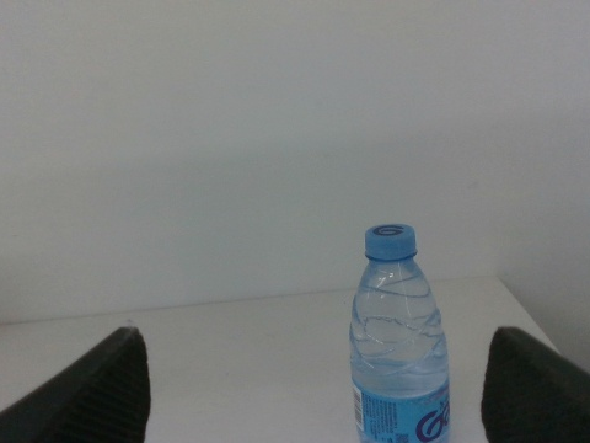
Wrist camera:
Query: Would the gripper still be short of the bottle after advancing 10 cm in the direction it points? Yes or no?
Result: Yes.
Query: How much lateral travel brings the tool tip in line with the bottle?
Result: 6.5 cm right.
